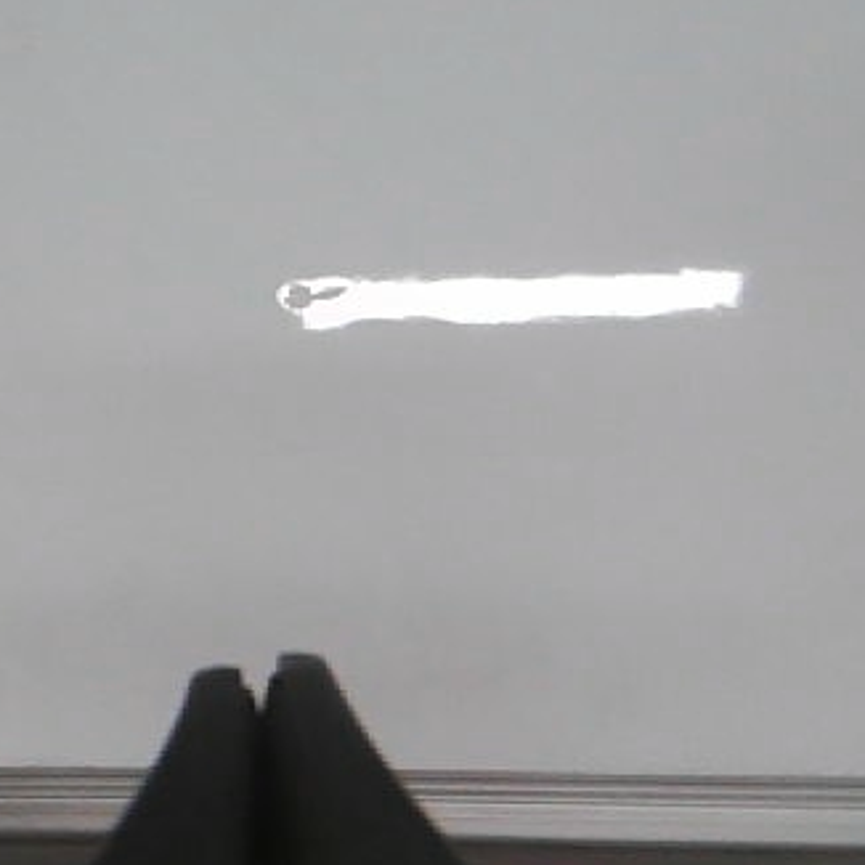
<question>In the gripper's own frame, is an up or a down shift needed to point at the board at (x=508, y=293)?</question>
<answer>down</answer>
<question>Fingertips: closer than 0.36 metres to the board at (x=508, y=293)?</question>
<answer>yes</answer>
